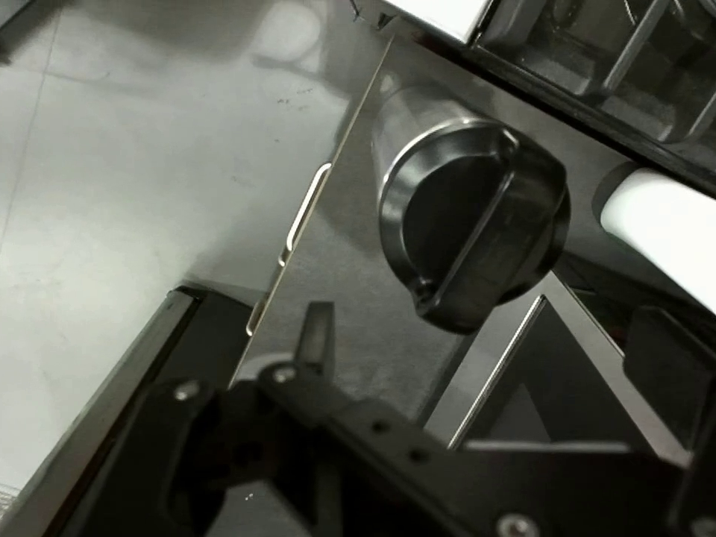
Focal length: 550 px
deeper of the lid @ (466, 224) and the spot at (303, 356)	The lid @ (466, 224)
the lid @ (466, 224) to the spot at (159, 132) straight line	125 centimeters
real distance the spot at (303, 356) to the spot at (703, 375)	9 centimeters
3D dist the spot at (32, 121) to the spot at (436, 42)	124 centimeters
